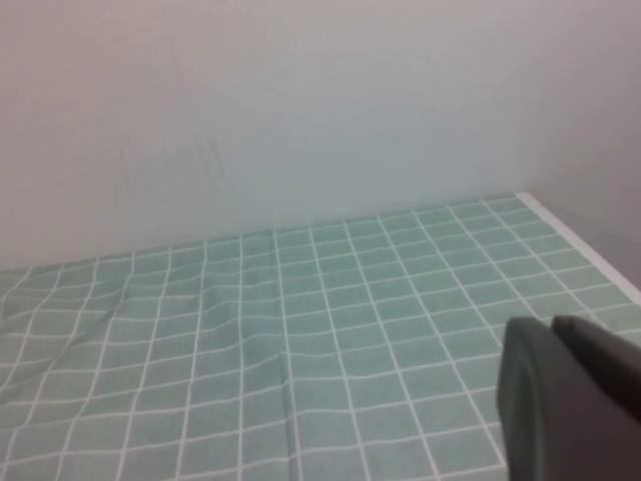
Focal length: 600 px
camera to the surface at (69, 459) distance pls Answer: Somewhere near 48.8 cm.
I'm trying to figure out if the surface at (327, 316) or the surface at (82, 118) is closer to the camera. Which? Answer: The surface at (327, 316), it seems.
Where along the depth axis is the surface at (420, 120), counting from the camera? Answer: I'd say 77.3 cm.
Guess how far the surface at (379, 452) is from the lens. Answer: The surface at (379, 452) sits about 45.2 cm away.
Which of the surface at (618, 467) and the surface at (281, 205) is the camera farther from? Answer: The surface at (281, 205) is the more distant one.
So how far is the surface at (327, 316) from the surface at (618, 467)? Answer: Estimated: 58.3 cm.
